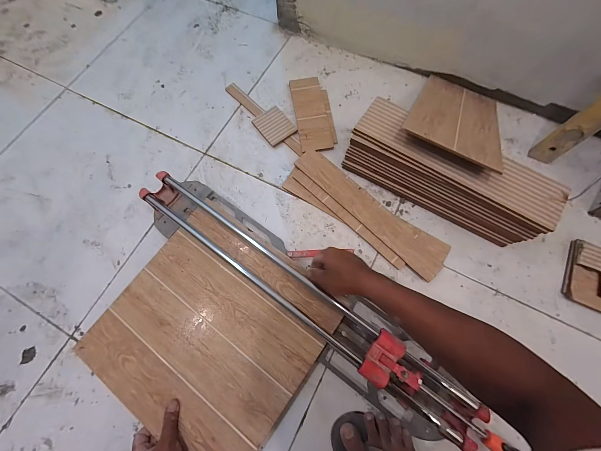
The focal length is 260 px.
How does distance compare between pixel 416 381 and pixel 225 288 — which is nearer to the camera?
pixel 416 381

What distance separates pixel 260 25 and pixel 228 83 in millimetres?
254

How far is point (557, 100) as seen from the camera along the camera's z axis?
25.16 inches

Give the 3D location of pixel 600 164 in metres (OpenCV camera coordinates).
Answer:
(0.720, -0.146, 0.625)

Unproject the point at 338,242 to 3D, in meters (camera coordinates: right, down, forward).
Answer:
(0.086, 0.038, 0.587)

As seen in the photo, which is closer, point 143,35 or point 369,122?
point 369,122

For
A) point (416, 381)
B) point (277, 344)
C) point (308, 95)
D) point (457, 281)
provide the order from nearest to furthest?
point (416, 381)
point (277, 344)
point (457, 281)
point (308, 95)

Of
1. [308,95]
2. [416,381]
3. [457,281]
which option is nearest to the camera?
[416,381]

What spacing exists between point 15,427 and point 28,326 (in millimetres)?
185

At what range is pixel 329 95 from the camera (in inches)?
28.52

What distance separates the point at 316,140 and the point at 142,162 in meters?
0.453

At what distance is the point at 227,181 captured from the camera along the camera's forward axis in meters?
0.653

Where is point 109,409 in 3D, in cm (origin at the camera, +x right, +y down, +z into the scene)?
(-36.7, 35.3, 49.9)

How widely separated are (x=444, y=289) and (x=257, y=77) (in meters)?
0.743

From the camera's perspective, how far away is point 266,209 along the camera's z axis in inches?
24.45

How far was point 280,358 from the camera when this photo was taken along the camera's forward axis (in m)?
0.493

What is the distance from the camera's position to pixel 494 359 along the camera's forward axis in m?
0.282

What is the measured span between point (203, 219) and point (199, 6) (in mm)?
773

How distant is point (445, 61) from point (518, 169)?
1.334ft

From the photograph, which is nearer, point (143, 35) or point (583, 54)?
point (583, 54)

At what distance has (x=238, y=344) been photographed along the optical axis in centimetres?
50.5

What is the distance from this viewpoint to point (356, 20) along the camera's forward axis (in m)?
0.724

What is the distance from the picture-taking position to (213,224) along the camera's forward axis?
1.906 feet
